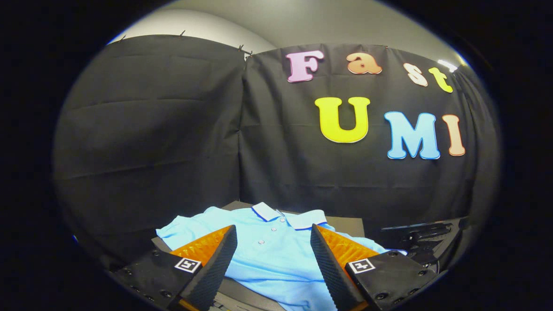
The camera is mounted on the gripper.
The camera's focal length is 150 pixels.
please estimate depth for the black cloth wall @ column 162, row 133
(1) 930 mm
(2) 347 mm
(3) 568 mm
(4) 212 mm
(3)
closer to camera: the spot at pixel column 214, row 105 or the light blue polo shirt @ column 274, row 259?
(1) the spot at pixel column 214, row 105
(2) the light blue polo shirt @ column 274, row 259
(2)
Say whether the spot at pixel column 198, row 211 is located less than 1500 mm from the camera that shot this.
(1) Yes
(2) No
(1)
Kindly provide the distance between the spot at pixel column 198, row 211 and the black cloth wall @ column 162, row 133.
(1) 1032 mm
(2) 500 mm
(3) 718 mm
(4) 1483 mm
(2)
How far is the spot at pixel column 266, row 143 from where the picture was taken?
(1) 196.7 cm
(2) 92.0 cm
(2)
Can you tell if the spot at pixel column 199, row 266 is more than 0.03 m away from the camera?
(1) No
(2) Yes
(2)
